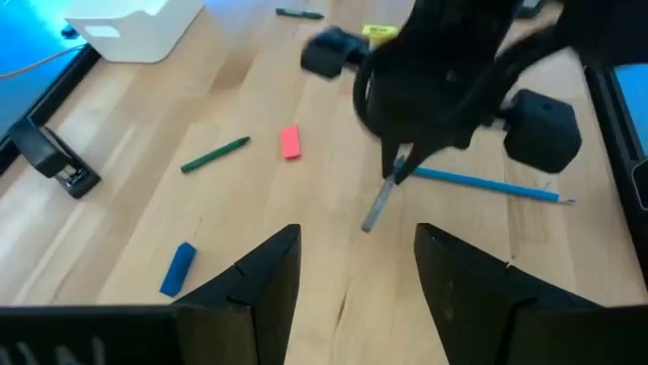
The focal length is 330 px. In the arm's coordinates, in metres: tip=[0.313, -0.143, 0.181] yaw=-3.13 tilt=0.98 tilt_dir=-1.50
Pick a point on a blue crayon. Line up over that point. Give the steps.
Blue crayon: pixel (179, 268)
Spot straight below the gripper: (362, 347)
Offset right in the picture ≈ -0.166 m
Offset up in the picture ≈ 0.070 m
Picture right, in the arm's axes = (cos(yaw), sin(yaw)) = (cos(-3.13), sin(-3.13)) = (-1.000, -0.012)
Picture up, in the arm's axes = (-sin(yaw), cos(yaw)) = (0.012, -1.000)
Move = offset right × picture right + offset up × picture up = -0.166 × (-1.000, -0.012) + 0.070 × (0.012, -1.000) = (0.167, -0.068) m
New position = tip + move = (0.313, -0.143) + (0.167, -0.068) = (0.480, -0.211) m
Length of the move = √(0.167² + (-0.068)²) = 0.180 m
Lined up to begin with (within 0.02 m)? 0.180 ≥ 0.02, so no
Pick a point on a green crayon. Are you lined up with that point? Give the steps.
Green crayon: pixel (215, 155)
Spot straight below the gripper: (362, 347)
Offset right in the picture ≈ -0.161 m
Offset up in the picture ≈ 0.210 m
Picture right, in the arm's axes = (cos(yaw), sin(yaw)) = (cos(-3.13), sin(-3.13)) = (-1.000, -0.012)
Picture up, in the arm's axes = (-sin(yaw), cos(yaw)) = (0.012, -1.000)
Move = offset right × picture right + offset up × picture up = -0.161 × (-1.000, -0.012) + 0.210 × (0.012, -1.000) = (0.164, -0.208) m
New position = tip + move = (0.313, -0.143) + (0.164, -0.208) = (0.477, -0.351) m
Length of the move = √(0.164² + (-0.208)²) = 0.265 m
Lined up (within 0.02 m)? 0.265 ≥ 0.02, so no
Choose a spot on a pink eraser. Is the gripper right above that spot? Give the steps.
Pink eraser: pixel (291, 143)
Spot straight below the gripper: (362, 347)
Offset right in the picture ≈ -0.068 m
Offset up in the picture ≈ 0.215 m
Picture right, in the arm's axes = (cos(yaw), sin(yaw)) = (cos(-3.13), sin(-3.13)) = (-1.000, -0.012)
Picture up, in the arm's axes = (-sin(yaw), cos(yaw)) = (0.012, -1.000)
Move = offset right × picture right + offset up × picture up = -0.068 × (-1.000, -0.012) + 0.215 × (0.012, -1.000) = (0.071, -0.214) m
New position = tip + move = (0.313, -0.143) + (0.071, -0.214) = (0.384, -0.357) m
Length of the move = √(0.071² + (-0.214)²) = 0.225 m
Lined up (within 0.02 m)? 0.225 ≥ 0.02, so no
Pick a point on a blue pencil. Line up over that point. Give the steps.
Blue pencil: pixel (486, 183)
Spot straight below the gripper: (362, 347)
Offset right in the picture ≈ 0.131 m
Offset up in the picture ≈ 0.139 m
Picture right, in the arm's axes = (cos(yaw), sin(yaw)) = (cos(-3.13), sin(-3.13)) = (-1.000, -0.012)
Picture up, in the arm's axes = (-sin(yaw), cos(yaw)) = (0.012, -1.000)
Move = offset right × picture right + offset up × picture up = 0.131 × (-1.000, -0.012) + 0.139 × (0.012, -1.000) = (-0.129, -0.141) m
New position = tip + move = (0.313, -0.143) + (-0.129, -0.141) = (0.184, -0.284) m
Length of the move = √((-0.129)² + (-0.141)²) = 0.191 m
Lined up to begin with (within 0.02 m)? 0.191 ≥ 0.02, so no
